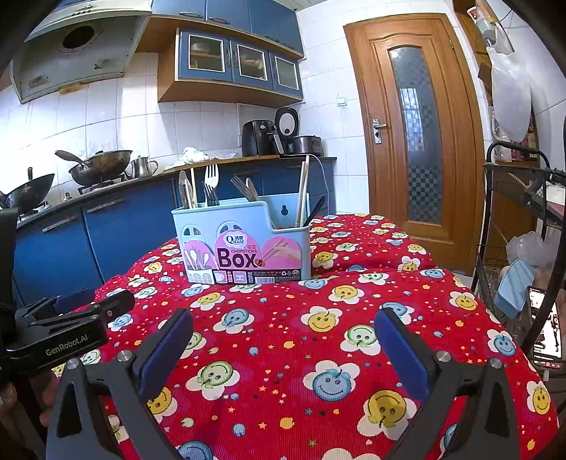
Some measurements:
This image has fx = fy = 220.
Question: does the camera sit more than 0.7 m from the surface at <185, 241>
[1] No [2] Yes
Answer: [1]

